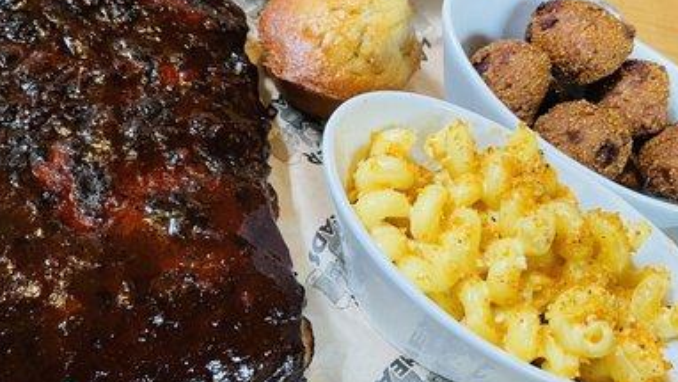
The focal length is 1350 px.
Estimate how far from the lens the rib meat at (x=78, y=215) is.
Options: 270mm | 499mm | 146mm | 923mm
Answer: 499mm
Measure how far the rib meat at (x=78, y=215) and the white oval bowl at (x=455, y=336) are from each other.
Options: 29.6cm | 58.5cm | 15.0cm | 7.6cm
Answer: 15.0cm
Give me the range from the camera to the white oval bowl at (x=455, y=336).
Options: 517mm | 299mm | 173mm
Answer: 517mm
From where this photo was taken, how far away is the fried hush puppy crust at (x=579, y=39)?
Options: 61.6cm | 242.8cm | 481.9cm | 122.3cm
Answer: 61.6cm
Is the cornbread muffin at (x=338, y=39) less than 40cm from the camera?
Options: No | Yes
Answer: No
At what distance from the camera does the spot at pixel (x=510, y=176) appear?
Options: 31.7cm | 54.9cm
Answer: 54.9cm
